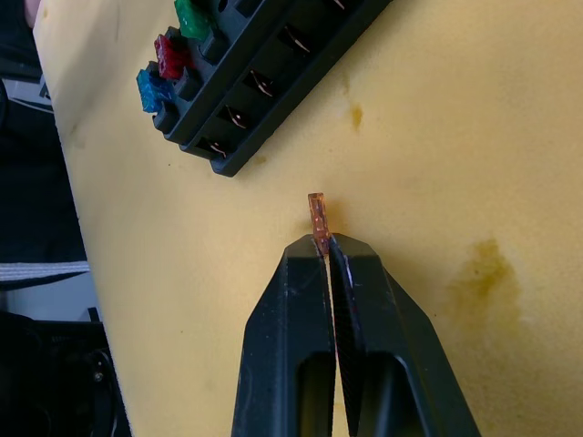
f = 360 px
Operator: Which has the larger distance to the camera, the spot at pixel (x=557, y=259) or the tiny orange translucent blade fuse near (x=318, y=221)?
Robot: The tiny orange translucent blade fuse near (x=318, y=221)
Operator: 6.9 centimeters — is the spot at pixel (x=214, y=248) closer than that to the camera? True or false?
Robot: False
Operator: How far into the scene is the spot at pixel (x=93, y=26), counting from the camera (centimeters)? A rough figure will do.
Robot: About 28 centimeters
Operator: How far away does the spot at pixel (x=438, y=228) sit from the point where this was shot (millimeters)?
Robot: About 87 millimeters
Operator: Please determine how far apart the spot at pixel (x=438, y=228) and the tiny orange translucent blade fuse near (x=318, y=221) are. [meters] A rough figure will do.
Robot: About 0.03 meters
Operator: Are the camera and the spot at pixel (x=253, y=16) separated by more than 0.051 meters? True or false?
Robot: True
